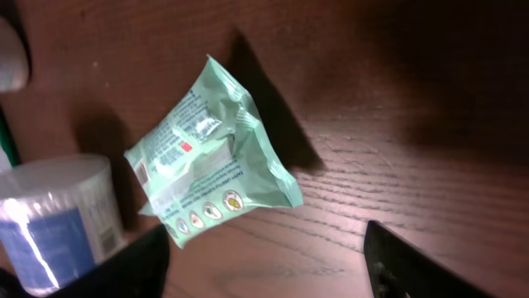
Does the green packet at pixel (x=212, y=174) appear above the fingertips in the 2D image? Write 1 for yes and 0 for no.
1

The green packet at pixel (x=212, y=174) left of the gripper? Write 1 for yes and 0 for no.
1

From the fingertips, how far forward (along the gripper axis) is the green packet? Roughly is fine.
About 53 mm

